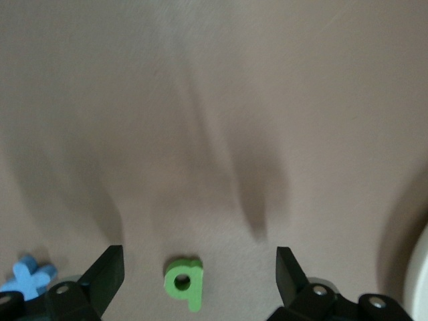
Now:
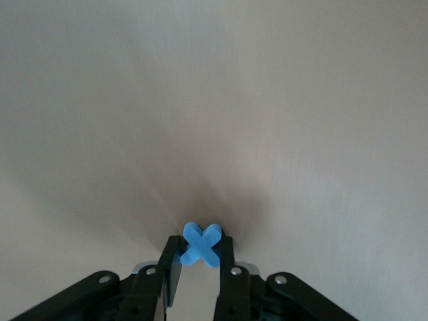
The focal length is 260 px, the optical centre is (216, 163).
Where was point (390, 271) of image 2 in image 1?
[216, 292]
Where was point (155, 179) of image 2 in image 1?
[13, 144]
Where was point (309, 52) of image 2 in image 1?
[201, 76]
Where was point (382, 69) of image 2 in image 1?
[259, 116]
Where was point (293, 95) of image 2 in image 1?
[175, 110]
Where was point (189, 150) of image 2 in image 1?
[58, 127]
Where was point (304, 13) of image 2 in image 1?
[207, 38]
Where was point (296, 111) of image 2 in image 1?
[173, 125]
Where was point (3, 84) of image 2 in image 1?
out of view
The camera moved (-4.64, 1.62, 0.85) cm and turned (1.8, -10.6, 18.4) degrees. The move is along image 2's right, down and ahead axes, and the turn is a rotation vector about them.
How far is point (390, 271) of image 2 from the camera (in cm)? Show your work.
Match in image 1: (216, 292)
Lens distortion: small
Corrected for the turn = (216, 292) rotated by (-1.8, 10.6, -18.4) degrees = (309, 292)
Parallax in x = 309 - 390 = -81 px
Pixels from centre = 309 - 216 = 93 px
Depth = (focal length * move right - pixels from centre * move ahead) / parallax = (260 * (-4.64) - 93 * 0.85) / (-81) = (-1206.4 - 79.05) / (-81) = -1285.45 / (-81) = 15.9 cm
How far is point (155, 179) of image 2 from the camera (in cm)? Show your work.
Match in image 1: (13, 144)
Lens distortion: small
Corrected for the turn = (13, 144) rotated by (-1.8, 10.6, -18.4) degrees = (85, 204)
Parallax in x = 85 - 155 = -70 px
Pixels from centre = 85 - 216 = -131 px
Depth = (focal length * move right - pixels from centre * move ahead) / parallax = (260 * (-4.64) - (-131) * 0.85) / (-70) = (-1206.4 - (-111.35)) / (-70) = -1095.05 / (-70) = 15.6 cm
